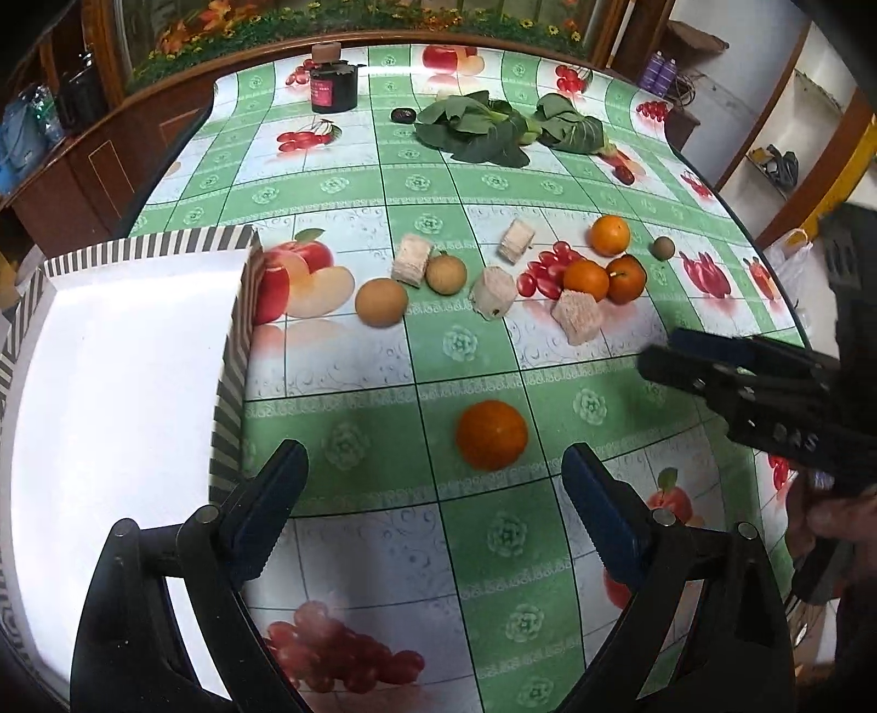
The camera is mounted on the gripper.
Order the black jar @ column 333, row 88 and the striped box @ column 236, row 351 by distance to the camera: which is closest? The striped box
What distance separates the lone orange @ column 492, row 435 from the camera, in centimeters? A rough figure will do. 14 cm
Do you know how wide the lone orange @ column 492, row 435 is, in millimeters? 33 mm
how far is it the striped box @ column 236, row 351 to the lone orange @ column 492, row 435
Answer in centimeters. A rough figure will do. 13 cm
